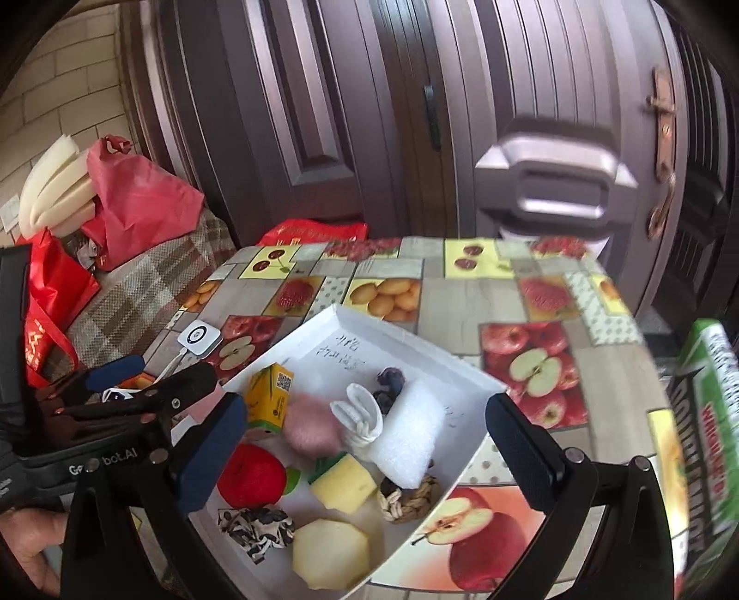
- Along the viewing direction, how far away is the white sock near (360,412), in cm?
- 19.1 centimeters.
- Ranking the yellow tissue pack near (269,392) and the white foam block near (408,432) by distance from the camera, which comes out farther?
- The yellow tissue pack.
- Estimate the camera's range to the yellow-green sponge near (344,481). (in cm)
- 18.5 centimeters.
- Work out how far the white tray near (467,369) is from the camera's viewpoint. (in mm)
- 267 millimeters.
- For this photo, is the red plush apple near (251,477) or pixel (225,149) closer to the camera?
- The red plush apple near (251,477).
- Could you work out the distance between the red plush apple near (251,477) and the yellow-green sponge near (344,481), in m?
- 0.083 meters.
